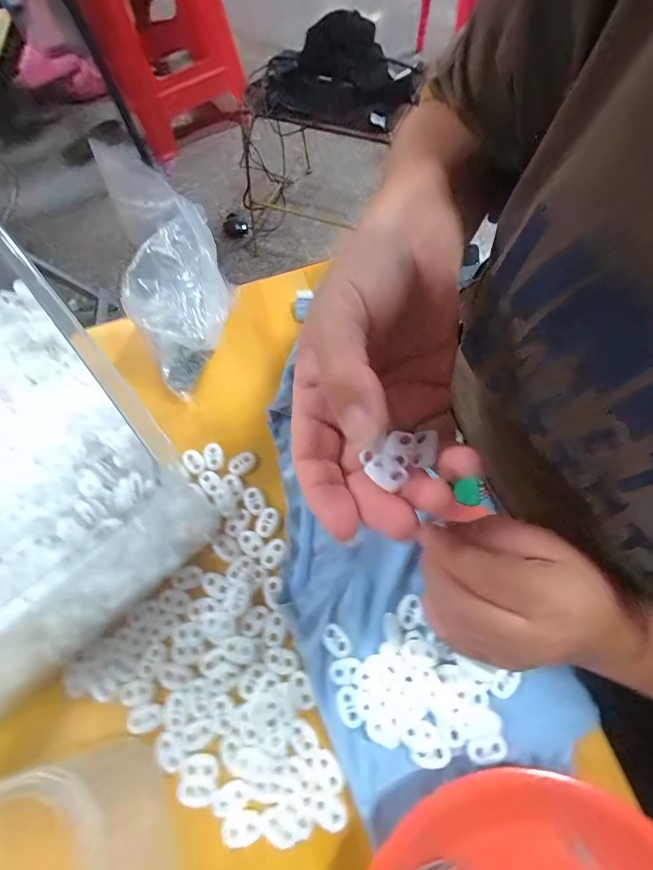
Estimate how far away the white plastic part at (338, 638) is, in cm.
24.1
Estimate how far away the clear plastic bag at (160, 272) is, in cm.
28.0
